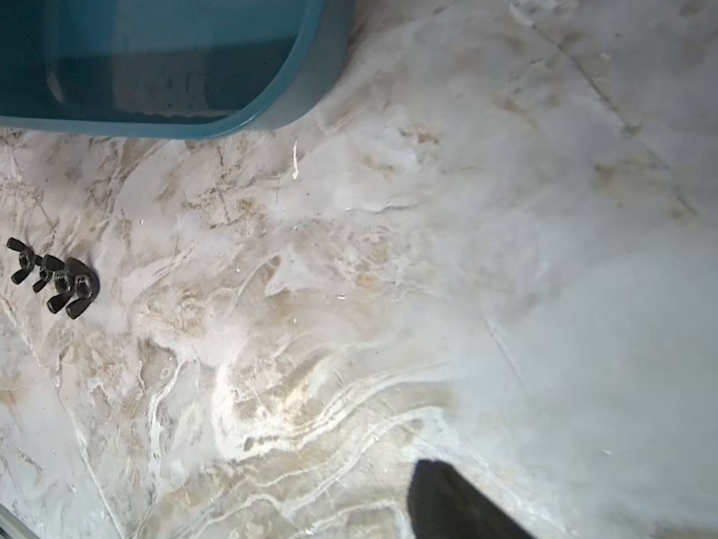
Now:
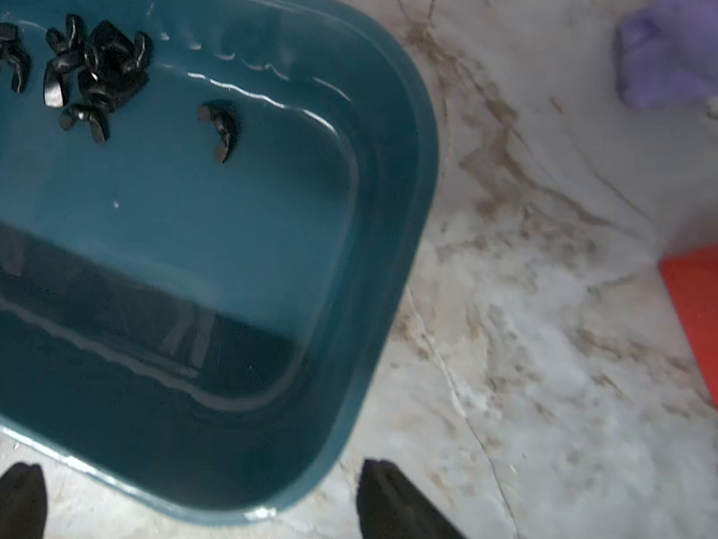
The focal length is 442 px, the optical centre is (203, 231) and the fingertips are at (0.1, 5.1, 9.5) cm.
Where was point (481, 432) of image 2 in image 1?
[555, 33]
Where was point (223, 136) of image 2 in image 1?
out of view
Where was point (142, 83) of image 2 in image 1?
out of view
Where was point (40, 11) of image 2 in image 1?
out of view
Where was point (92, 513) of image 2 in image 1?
[201, 255]
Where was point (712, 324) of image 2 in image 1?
out of view
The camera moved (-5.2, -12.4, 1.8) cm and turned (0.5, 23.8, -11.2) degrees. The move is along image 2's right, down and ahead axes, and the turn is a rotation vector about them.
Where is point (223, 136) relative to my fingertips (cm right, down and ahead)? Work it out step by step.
In image 1: out of view, so can't triangulate
Estimated depth ≈ 20.0 cm
Right of the camera ≈ 0.9 cm
Down from the camera ≈ -4.0 cm
Offset = (right, down, depth) - fingertips = (0.9, -4.0, 20.0) - (0.1, 5.1, 9.5) = (0.8, -9.1, 10.5) cm
Between the fingers? no
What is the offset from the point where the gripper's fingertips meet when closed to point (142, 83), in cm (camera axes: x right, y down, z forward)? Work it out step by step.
In image 1: out of view, so can't triangulate
Estimated depth ≈ 20.8 cm
Right of the camera ≈ -2.9 cm
Down from the camera ≈ -6.5 cm
Offset = (right, down, depth) - fingertips = (-2.9, -6.5, 20.8) - (0.1, 5.1, 9.5) = (-3.0, -11.6, 11.3) cm
Between the fingers? no
